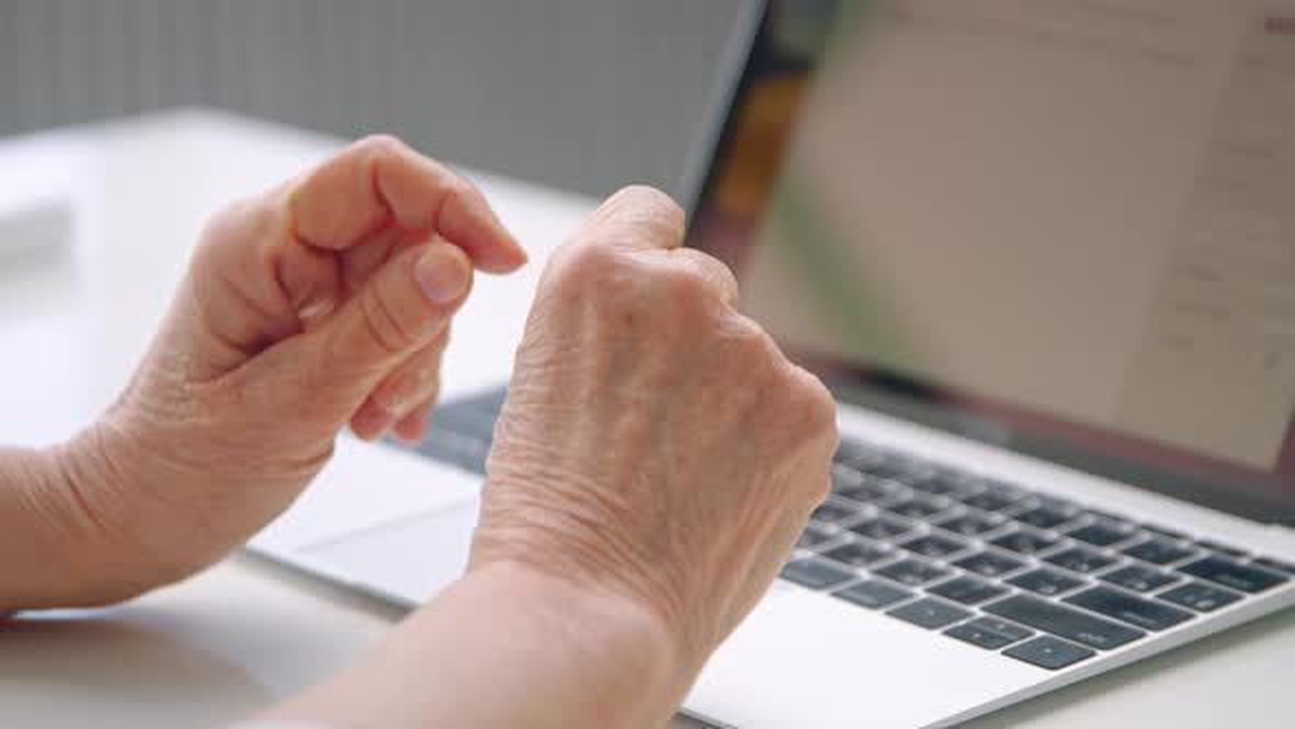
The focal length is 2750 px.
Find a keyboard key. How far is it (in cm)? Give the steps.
Pixel: (1063, 622)
Opposite edges: (988, 604), (1144, 635)
Size in pixels = sqrt((1144 - 988)^2 + (635 - 604)^2) = 159 px
Physical size ≈ 3.4 cm
Distance from the camera = focal length * physical size / size in pixels = 2750 * 3.4 / 159 = 58.8 cm
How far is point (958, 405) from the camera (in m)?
0.711
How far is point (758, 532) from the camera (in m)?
0.524
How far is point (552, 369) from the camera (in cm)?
52.8
